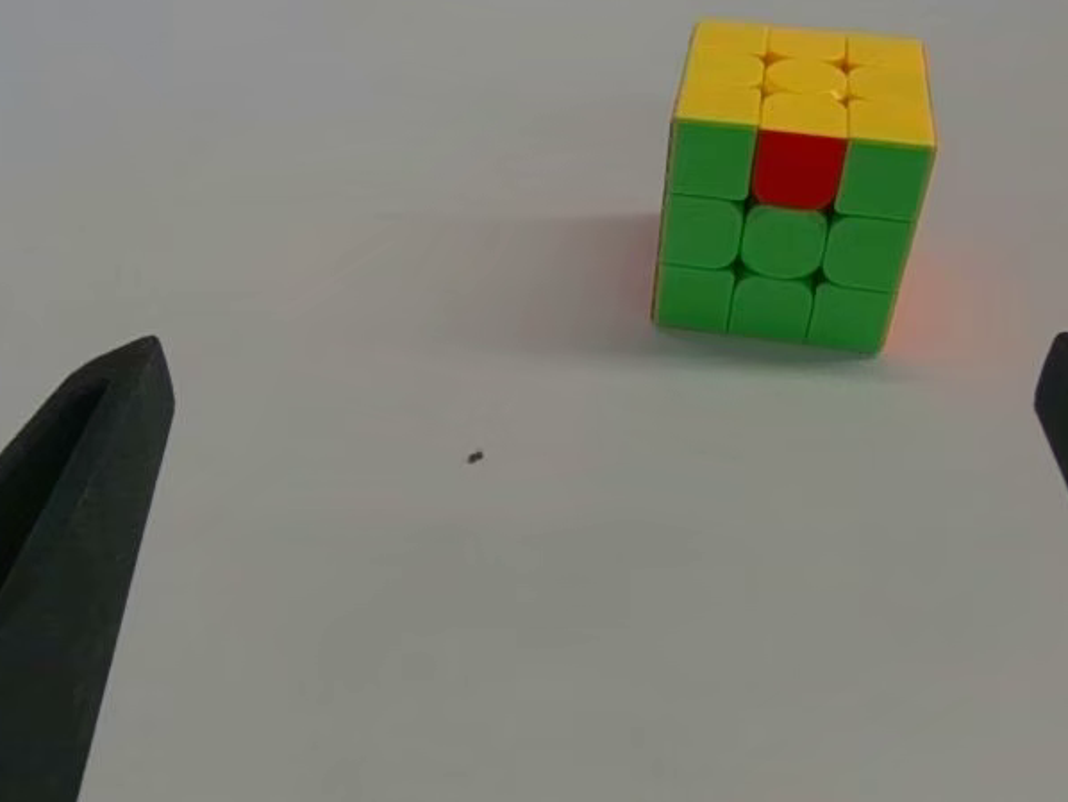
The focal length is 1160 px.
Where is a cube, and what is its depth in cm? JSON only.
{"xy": [806, 125], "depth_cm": 24.5}
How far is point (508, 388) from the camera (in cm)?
26.8
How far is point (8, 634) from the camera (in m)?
0.08
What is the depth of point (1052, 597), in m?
0.22
